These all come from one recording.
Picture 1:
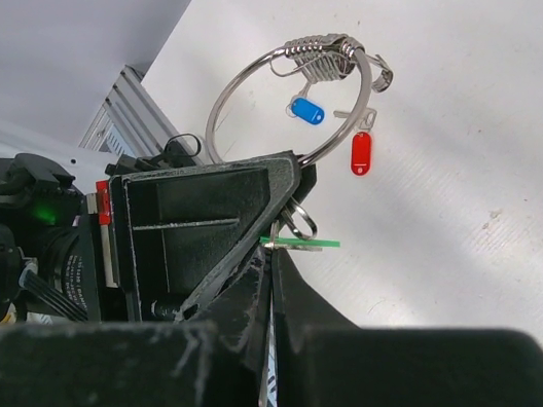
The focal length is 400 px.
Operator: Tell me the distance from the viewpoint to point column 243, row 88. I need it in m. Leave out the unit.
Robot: 0.561
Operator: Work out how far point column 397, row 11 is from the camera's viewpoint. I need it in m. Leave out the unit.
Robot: 0.446
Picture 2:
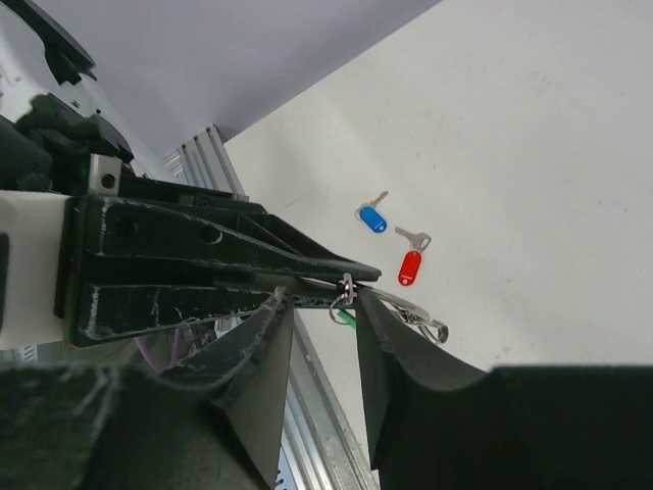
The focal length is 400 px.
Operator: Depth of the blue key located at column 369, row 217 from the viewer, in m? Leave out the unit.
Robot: 0.569
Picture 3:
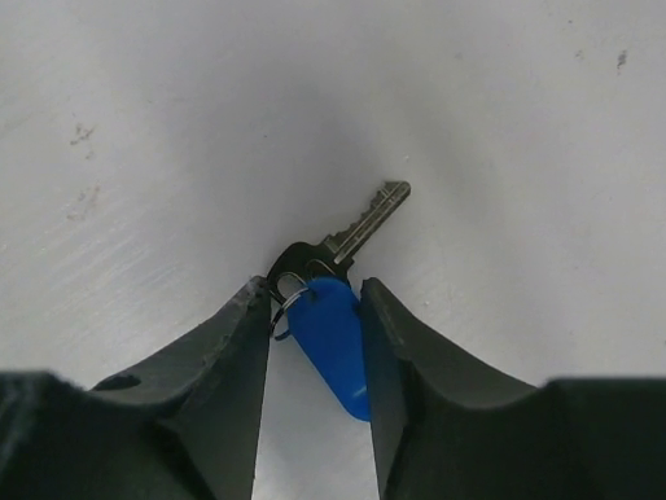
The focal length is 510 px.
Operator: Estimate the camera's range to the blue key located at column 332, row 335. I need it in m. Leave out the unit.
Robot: 0.146
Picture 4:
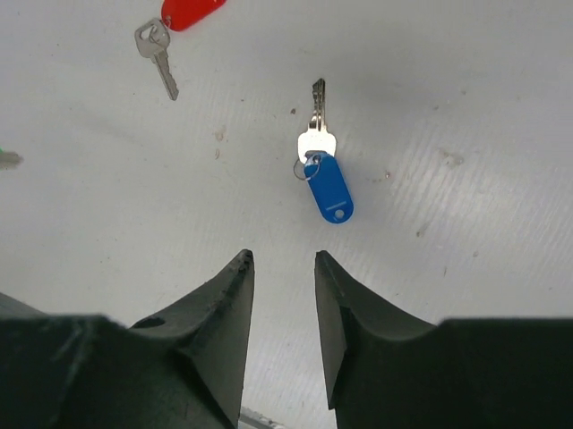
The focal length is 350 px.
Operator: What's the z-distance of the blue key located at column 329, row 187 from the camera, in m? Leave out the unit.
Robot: 0.224
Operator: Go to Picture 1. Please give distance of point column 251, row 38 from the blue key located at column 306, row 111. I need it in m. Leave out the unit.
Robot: 0.157
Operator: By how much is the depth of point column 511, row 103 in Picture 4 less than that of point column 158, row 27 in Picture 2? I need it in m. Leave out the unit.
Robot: 0.409
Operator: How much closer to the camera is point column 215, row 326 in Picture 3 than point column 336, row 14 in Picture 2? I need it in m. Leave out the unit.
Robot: 0.606
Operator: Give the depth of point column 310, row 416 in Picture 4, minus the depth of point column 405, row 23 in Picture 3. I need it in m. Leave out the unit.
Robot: 0.120
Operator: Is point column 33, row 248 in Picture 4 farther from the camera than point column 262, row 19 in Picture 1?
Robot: no
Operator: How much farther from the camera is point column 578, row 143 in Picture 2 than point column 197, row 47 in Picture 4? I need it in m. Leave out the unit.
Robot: 0.285
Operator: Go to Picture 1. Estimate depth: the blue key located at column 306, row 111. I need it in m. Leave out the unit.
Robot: 0.491
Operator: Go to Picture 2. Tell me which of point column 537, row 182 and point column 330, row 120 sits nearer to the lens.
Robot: point column 537, row 182
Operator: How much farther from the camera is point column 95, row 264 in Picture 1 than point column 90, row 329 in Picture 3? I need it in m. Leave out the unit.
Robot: 0.030
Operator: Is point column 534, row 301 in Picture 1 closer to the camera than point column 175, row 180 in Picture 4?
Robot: no
